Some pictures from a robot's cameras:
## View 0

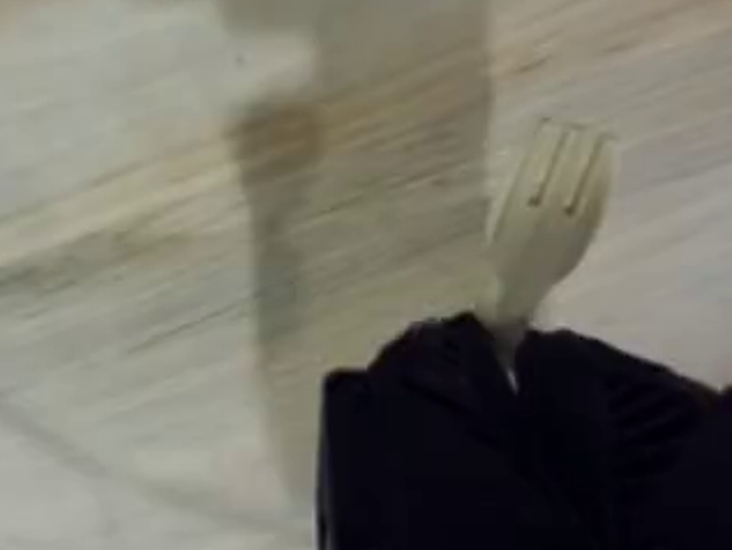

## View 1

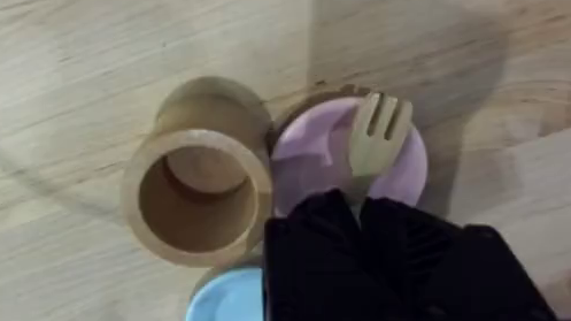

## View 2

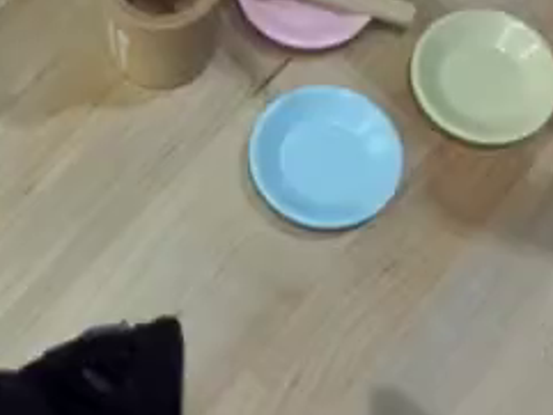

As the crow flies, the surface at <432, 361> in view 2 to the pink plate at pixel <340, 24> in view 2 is 0.187 meters.
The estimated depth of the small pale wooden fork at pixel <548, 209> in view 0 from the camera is 0.202 meters.
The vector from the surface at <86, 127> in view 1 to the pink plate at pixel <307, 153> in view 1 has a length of 0.107 meters.
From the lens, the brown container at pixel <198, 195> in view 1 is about 0.204 meters away.
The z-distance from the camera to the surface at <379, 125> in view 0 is 0.297 meters.
